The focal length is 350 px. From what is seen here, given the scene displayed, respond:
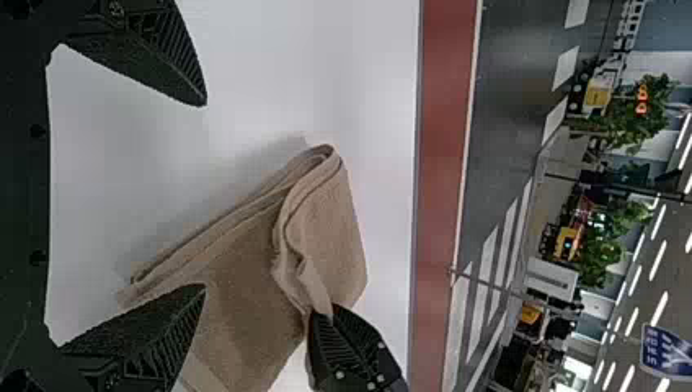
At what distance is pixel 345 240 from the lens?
0.36 meters

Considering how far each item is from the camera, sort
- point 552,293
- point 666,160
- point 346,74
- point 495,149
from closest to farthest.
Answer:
point 346,74 < point 495,149 < point 552,293 < point 666,160

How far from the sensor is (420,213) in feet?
8.78

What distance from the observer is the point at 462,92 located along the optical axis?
9.075ft

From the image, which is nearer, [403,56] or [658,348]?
[403,56]

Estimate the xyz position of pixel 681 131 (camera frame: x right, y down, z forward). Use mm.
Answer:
(8690, -1637, 9082)

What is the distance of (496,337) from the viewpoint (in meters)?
6.88

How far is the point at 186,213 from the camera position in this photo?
0.27 metres

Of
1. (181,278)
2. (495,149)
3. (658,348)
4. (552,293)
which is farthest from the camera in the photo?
(552,293)

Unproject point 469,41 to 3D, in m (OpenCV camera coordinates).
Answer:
(0.926, -1.151, 2.646)

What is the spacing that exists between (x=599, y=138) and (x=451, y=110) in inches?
297.04

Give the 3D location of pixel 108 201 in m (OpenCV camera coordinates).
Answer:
(-0.151, 0.005, 0.223)

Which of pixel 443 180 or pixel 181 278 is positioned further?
pixel 443 180

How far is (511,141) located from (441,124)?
2.24 meters

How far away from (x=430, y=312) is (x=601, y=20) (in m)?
8.88

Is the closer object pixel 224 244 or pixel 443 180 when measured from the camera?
pixel 224 244

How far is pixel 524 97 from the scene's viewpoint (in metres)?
4.40

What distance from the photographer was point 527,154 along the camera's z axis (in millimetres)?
5334

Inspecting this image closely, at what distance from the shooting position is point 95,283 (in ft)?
0.75

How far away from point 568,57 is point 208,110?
7.61 m

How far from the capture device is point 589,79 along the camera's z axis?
24.674ft

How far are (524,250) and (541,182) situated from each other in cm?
144.3

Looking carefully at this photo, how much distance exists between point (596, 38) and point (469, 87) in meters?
8.00
